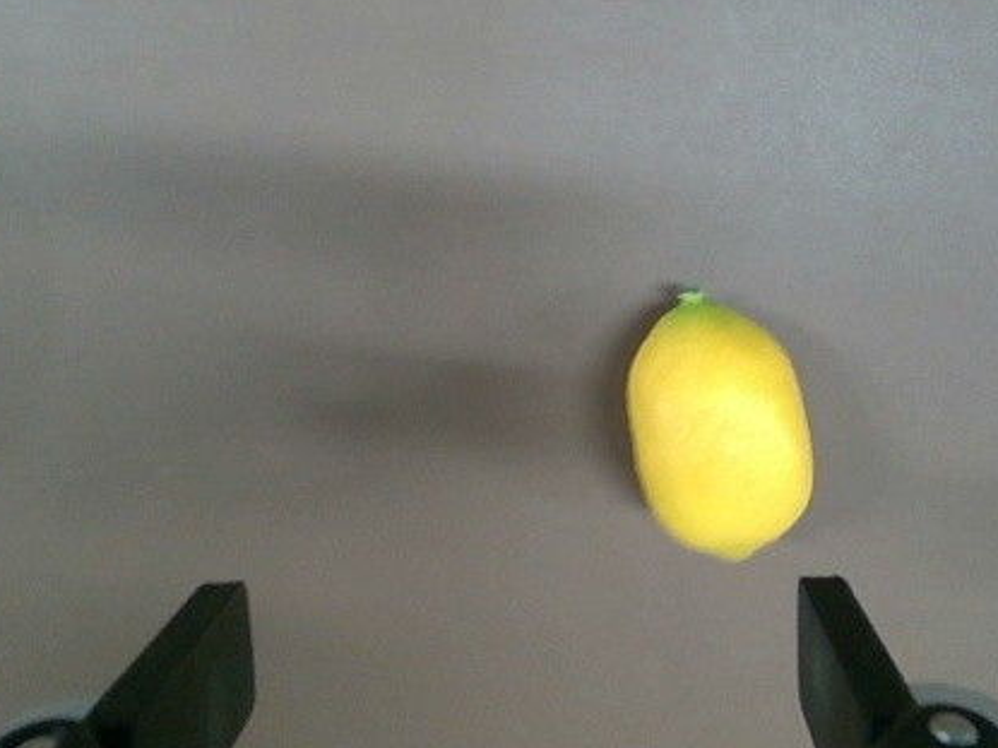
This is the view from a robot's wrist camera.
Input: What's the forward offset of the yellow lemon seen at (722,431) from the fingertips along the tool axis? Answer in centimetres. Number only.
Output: 11.9
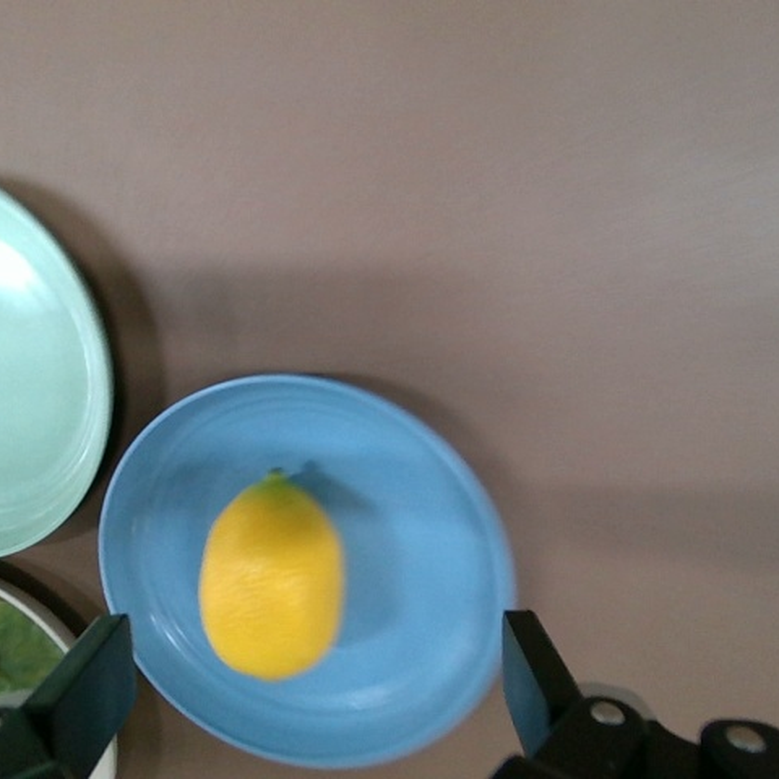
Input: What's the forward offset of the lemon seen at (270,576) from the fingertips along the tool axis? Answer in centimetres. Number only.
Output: 9.1
